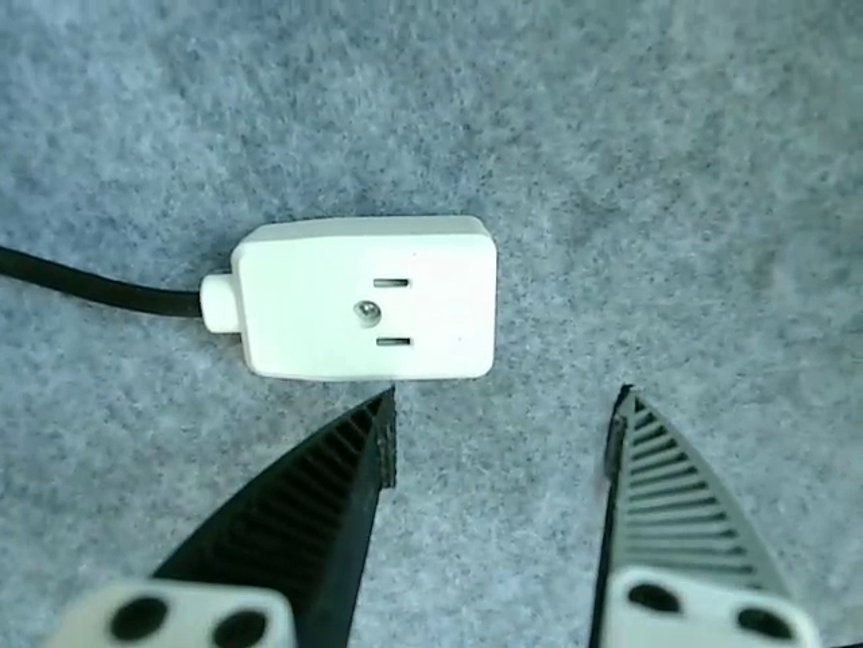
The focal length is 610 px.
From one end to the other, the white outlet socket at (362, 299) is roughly 0.06 metres.
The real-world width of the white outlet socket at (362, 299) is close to 0.03 metres.
